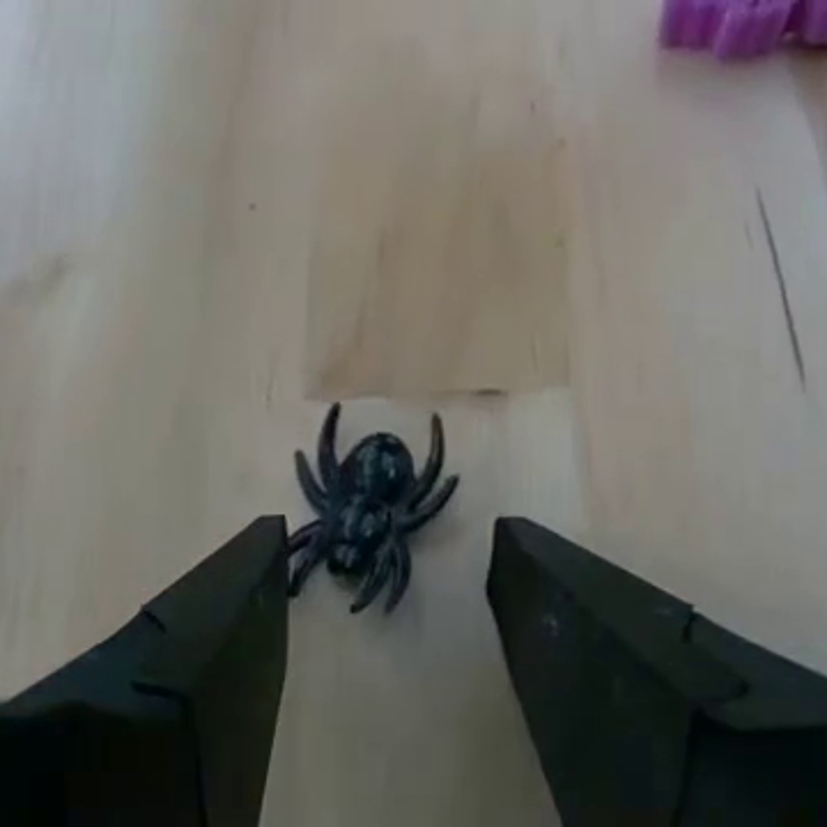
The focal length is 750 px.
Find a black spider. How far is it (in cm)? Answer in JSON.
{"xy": [368, 506], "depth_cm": 11.4}
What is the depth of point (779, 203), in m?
0.125
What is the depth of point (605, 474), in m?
0.112
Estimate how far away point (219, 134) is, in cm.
15.6
